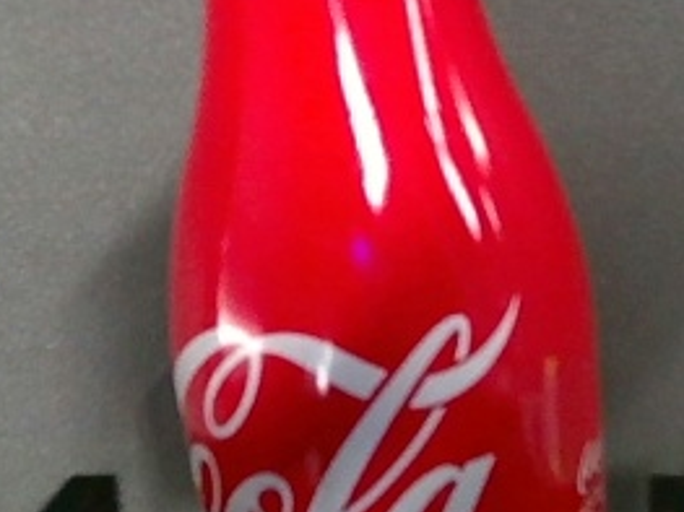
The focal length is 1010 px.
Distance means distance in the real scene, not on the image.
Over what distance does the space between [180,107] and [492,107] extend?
0.051 metres

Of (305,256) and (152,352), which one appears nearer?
(305,256)

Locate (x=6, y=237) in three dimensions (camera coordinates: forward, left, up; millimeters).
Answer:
(146, 47, 3)

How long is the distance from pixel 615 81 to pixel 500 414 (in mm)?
55

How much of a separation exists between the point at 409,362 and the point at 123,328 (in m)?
0.060

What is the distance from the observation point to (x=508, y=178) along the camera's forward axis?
10.6 cm

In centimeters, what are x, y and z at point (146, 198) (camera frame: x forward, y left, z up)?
(14.4, 2.7, 0.8)

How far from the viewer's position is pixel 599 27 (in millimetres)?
135

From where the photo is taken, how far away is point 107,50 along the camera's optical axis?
0.137 meters

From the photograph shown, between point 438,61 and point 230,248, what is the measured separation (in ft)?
0.096

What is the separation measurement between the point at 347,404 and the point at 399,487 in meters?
0.011

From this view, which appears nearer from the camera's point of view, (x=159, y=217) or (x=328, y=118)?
(x=328, y=118)

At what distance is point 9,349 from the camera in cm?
15.1

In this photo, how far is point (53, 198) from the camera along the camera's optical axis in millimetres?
144

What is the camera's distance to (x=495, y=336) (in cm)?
10.6

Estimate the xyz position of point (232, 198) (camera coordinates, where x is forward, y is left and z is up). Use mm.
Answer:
(107, 11, 6)

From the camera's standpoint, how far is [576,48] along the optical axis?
0.136 metres

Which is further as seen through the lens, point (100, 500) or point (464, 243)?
point (100, 500)

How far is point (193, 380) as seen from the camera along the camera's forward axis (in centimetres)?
11.4

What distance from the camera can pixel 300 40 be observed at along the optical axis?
0.101 metres
